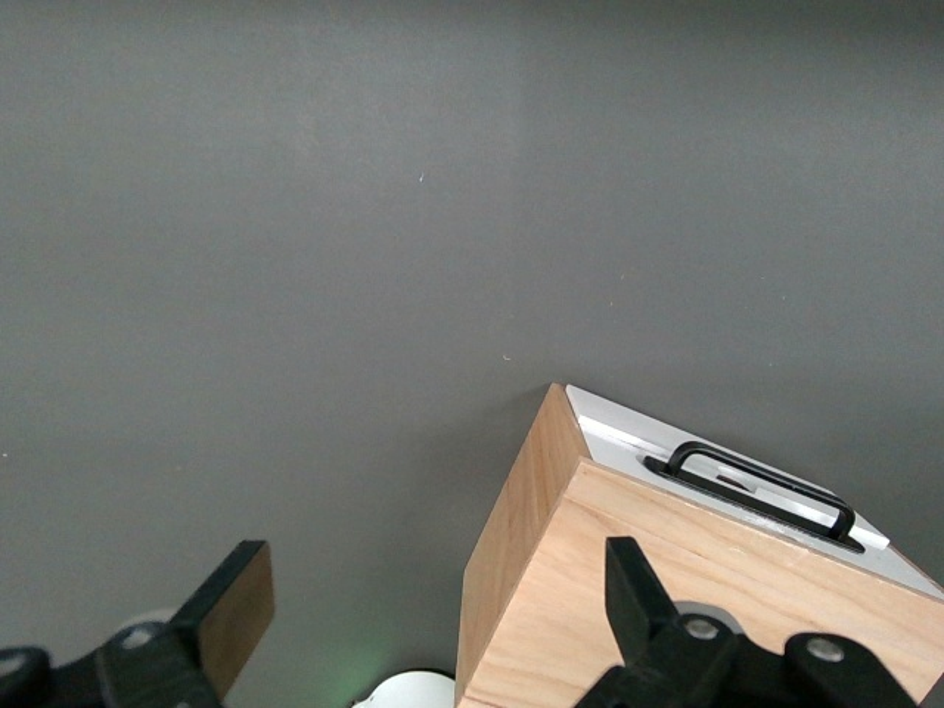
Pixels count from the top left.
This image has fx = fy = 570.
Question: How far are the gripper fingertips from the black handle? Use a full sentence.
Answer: The gap from the gripper tips to the black handle is around 351 millimeters.

